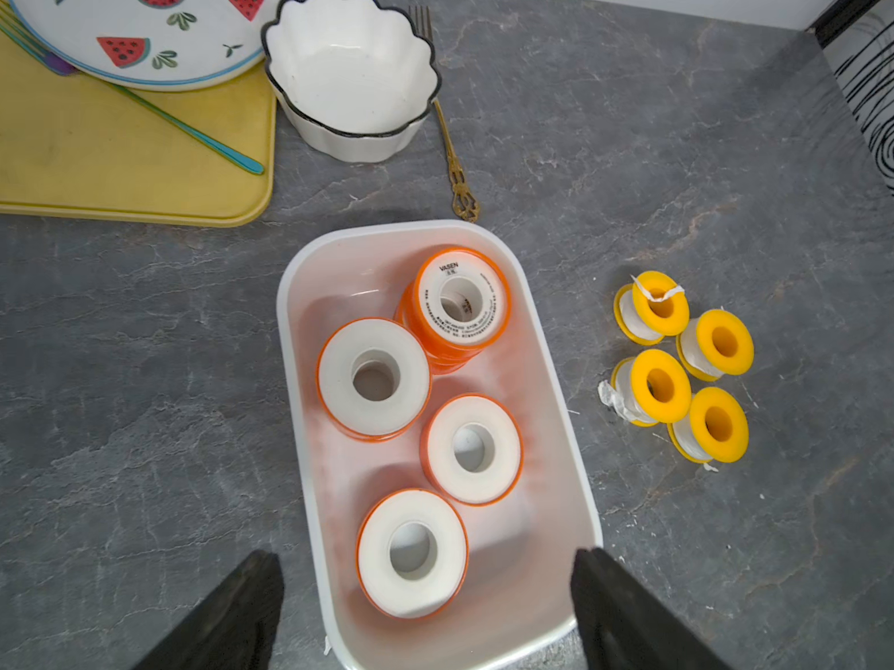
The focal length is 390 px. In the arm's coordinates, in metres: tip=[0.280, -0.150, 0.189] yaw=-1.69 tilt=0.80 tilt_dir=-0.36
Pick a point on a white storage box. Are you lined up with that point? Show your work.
White storage box: pixel (558, 411)
Spot straight below the gripper: (366, 511)
Gap right in the picture ~ 0.115 m
Gap up in the picture ~ 0.055 m
Picture right, in the arm's axes = (cos(yaw), sin(yaw)) = (cos(-1.69), sin(-1.69)) = (-0.119, -0.993)
Picture up, in the arm's axes = (-sin(yaw), cos(yaw)) = (0.993, -0.119)
Move = gap right * picture right + gap up * picture up = 0.115 * (-0.119, -0.993) + 0.055 * (0.993, -0.119) = (0.041, -0.121) m
New position = tip + move = (0.280, -0.150) + (0.041, -0.121) = (0.321, -0.271) m
Distance to move = sqrt(0.041**2 + (-0.121)**2) = 0.128 m
Lined up (within 0.02 m)? 0.128 >= 0.02, so no
